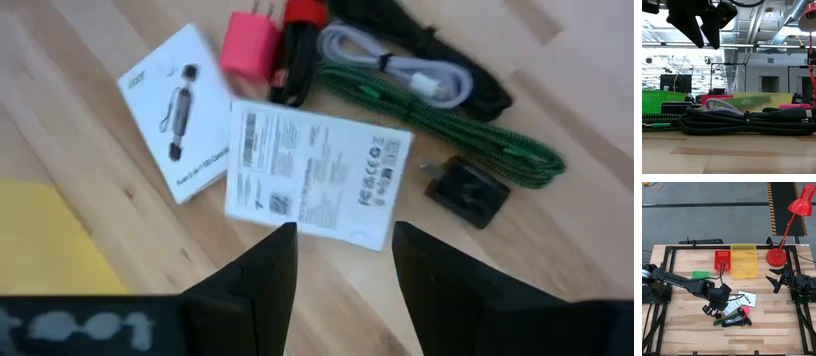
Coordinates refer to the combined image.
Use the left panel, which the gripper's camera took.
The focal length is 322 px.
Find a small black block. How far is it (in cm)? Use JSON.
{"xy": [468, 190], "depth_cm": 19.2}
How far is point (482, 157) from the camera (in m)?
0.212
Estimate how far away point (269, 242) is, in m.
0.087
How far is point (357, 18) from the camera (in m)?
0.221
